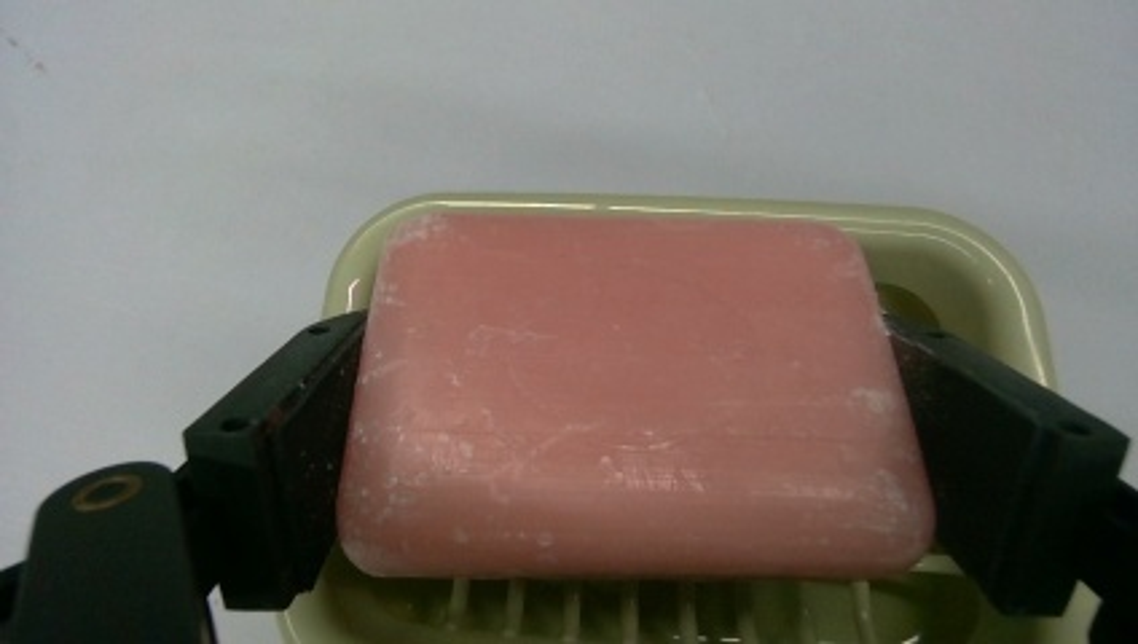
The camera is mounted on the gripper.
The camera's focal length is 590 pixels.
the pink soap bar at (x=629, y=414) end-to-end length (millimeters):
70
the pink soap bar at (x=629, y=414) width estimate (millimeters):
48
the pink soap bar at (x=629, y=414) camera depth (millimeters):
71
